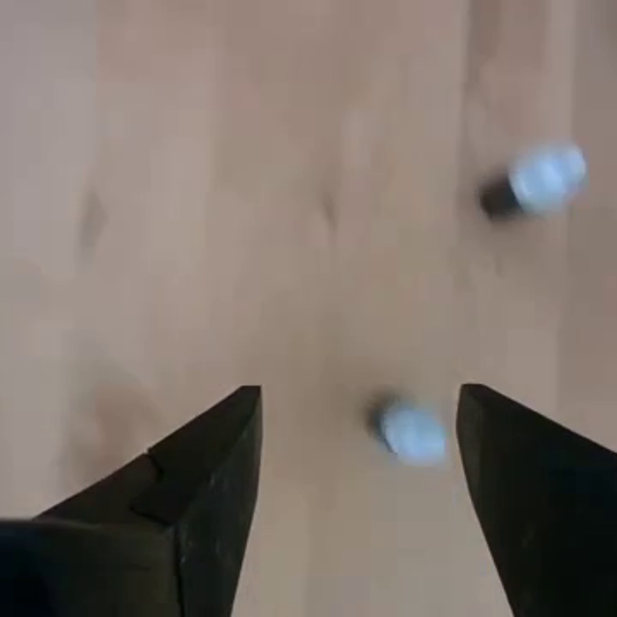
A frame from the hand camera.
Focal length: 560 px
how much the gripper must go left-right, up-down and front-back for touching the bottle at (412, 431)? 1.1 in to the right, 1.6 in down, 2.3 in forward
